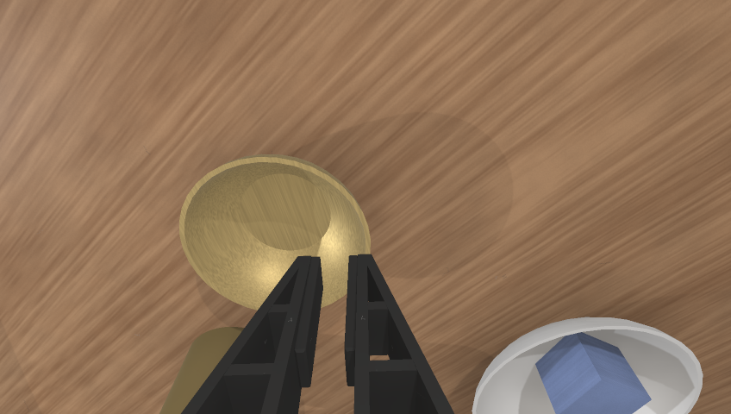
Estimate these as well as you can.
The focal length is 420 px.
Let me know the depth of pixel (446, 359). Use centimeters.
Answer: About 35.7 centimeters.
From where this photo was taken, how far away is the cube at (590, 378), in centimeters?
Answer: About 29.9 centimeters.
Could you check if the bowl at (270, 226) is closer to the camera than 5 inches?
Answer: No.
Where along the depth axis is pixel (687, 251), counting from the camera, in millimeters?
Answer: About 297 millimeters.
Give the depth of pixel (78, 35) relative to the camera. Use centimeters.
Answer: About 22.8 centimeters.
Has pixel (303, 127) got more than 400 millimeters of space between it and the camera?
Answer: No.
